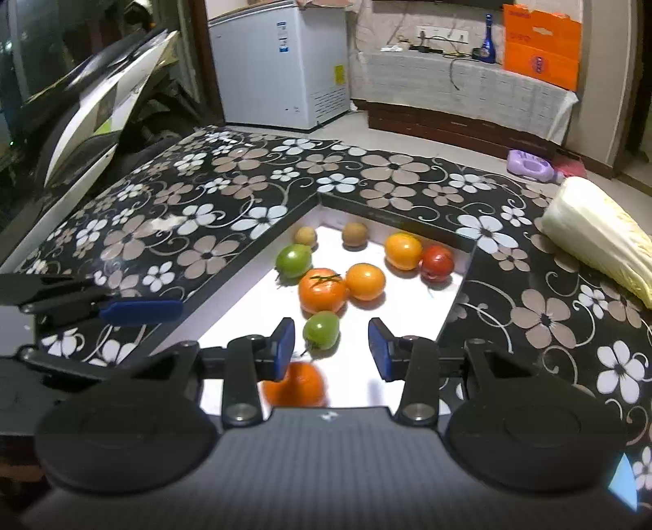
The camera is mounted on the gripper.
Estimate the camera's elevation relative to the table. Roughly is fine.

21 cm

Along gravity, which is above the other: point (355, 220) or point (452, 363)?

Point (452, 363)

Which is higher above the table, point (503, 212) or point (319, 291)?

Point (319, 291)

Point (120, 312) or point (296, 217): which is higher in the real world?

Point (120, 312)

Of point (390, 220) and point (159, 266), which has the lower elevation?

Point (159, 266)

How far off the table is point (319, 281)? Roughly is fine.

3 cm

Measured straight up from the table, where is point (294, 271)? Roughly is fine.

2 cm

